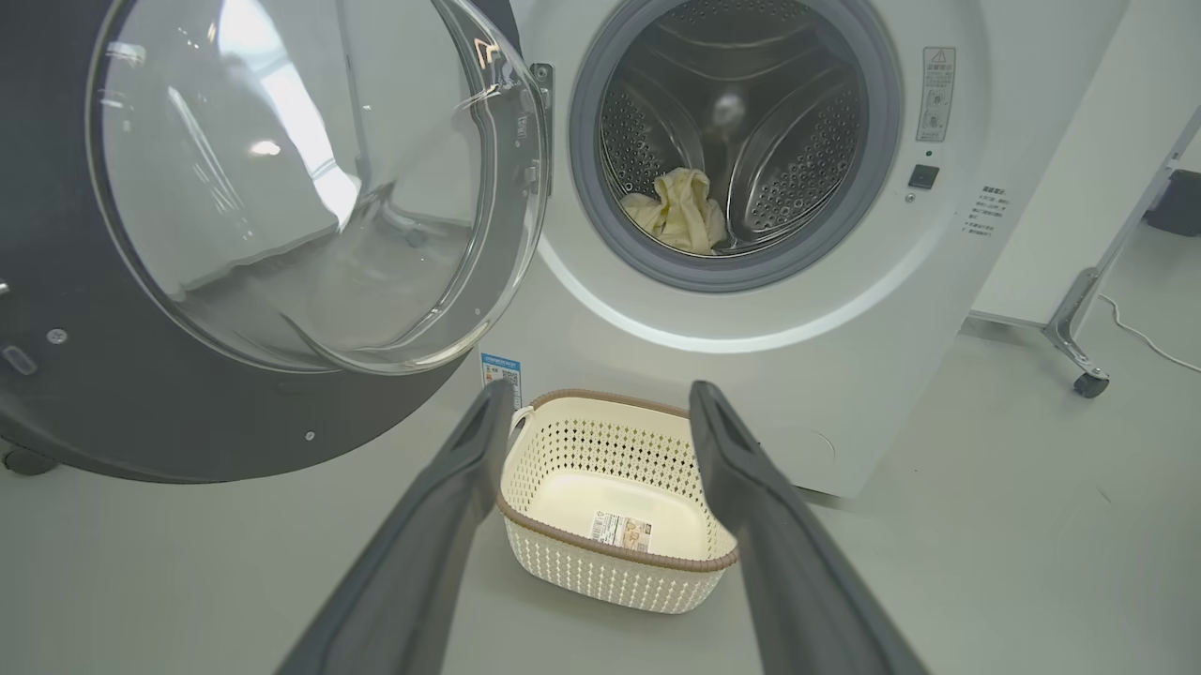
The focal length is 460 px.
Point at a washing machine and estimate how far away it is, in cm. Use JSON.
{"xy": [323, 176], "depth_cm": 28.1}
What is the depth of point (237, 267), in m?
0.253
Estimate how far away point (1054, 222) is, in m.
0.943
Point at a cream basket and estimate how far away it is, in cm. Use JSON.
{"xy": [602, 457], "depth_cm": 66.5}
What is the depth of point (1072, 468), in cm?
75.8
